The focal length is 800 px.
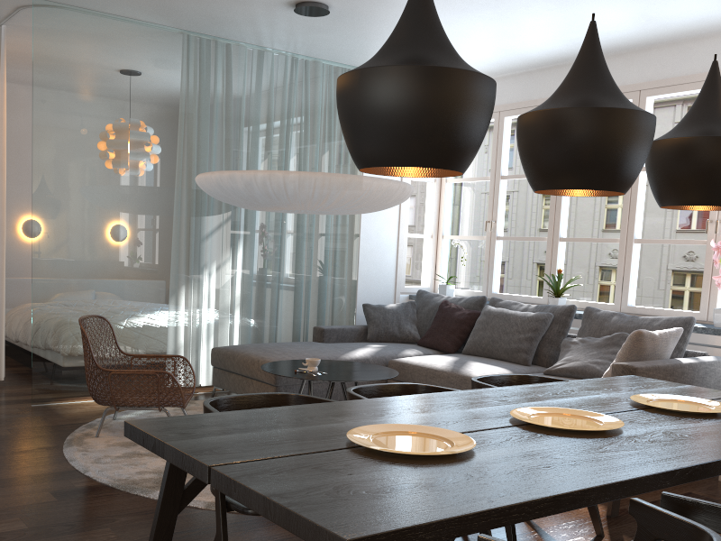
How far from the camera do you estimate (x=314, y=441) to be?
2.14 meters

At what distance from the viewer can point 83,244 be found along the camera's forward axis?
5700mm

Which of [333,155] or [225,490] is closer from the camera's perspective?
[225,490]

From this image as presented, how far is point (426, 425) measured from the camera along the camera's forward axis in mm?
2432

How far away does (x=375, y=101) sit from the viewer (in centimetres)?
196

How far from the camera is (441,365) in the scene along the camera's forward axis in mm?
5642

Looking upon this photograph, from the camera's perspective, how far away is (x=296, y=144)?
6774 mm

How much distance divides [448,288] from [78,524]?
467cm

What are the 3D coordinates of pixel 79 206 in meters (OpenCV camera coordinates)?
(-2.01, -0.46, 5.68)

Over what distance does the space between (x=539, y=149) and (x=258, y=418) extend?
1.17 m

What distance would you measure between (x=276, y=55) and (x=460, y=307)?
99.7 inches

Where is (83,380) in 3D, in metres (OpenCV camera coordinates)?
(-2.04, 0.81, 5.73)

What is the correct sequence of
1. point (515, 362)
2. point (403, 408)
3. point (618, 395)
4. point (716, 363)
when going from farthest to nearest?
point (515, 362), point (716, 363), point (618, 395), point (403, 408)

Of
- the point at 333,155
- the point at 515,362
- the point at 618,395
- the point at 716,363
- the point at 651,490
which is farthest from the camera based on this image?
the point at 333,155

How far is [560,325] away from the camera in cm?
586

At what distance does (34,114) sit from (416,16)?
4.16 m

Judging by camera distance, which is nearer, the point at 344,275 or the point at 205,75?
the point at 205,75

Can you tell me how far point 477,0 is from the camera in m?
5.21

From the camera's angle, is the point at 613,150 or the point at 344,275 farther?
the point at 344,275

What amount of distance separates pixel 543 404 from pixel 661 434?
0.49 meters

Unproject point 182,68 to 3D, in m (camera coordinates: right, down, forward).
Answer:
(-1.35, -1.51, 6.12)

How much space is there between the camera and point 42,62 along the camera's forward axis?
549 centimetres

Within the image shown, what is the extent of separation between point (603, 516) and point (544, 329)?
2204mm
